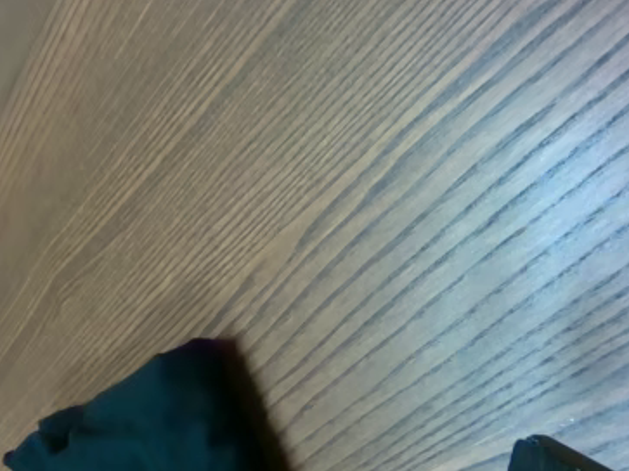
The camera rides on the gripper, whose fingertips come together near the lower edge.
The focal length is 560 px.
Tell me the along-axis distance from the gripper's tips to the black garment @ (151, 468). roughly 5.4 inches
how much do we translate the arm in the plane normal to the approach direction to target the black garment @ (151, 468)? left: 1.8 inches, down: 5.5 inches
